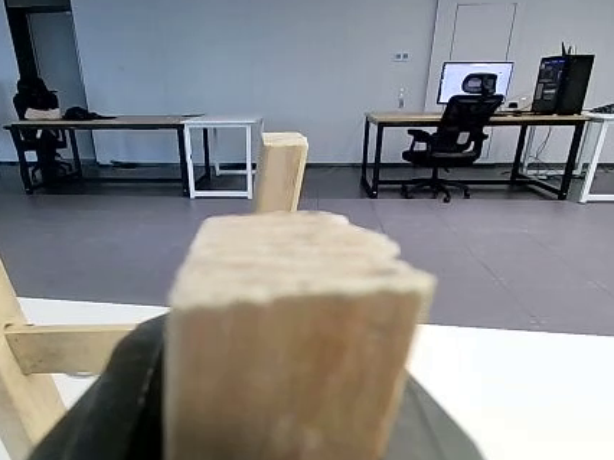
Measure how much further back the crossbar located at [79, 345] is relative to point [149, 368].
9.1 centimeters
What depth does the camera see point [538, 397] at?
33.1 centimeters
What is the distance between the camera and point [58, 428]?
6.0 centimeters
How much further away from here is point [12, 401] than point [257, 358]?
10.3 centimeters
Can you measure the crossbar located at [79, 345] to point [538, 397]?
32.1 centimeters
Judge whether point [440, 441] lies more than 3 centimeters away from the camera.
yes
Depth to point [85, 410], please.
6.2 centimeters
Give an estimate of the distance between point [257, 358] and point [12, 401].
15.8 centimeters
